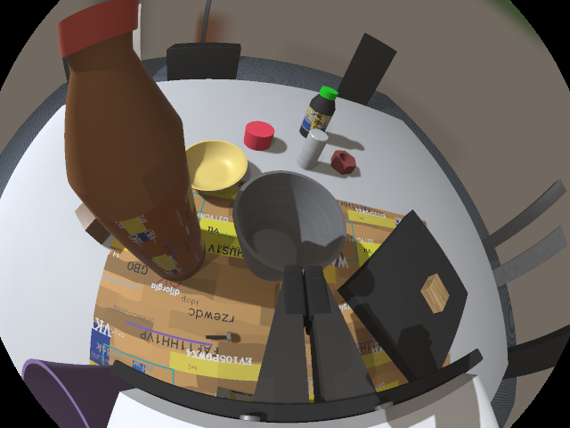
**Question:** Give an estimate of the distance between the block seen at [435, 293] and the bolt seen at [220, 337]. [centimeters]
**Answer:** 25.4

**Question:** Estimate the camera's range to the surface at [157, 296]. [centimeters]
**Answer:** 14.6

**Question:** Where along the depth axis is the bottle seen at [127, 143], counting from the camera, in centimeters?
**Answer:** 4.7

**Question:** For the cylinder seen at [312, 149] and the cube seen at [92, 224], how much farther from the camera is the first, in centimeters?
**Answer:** 13.2

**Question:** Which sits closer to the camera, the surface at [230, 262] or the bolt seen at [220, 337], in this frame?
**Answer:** bolt seen at [220, 337]

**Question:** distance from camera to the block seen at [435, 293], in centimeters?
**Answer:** 18.1

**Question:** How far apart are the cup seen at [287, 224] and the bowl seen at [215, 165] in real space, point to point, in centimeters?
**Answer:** 12.8

